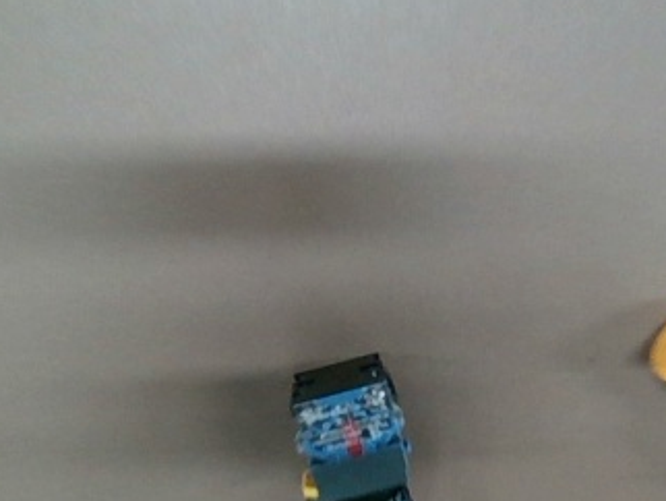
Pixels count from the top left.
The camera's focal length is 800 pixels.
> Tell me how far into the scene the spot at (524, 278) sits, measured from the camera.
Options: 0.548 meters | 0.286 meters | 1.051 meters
0.286 meters
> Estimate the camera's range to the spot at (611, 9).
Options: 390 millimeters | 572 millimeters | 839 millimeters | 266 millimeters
266 millimeters
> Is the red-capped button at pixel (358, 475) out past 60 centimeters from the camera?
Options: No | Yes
No
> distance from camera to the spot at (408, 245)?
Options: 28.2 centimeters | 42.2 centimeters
28.2 centimeters
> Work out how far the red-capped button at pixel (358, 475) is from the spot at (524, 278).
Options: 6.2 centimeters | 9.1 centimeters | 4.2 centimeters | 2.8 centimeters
9.1 centimeters
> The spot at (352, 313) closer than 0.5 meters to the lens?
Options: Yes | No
Yes
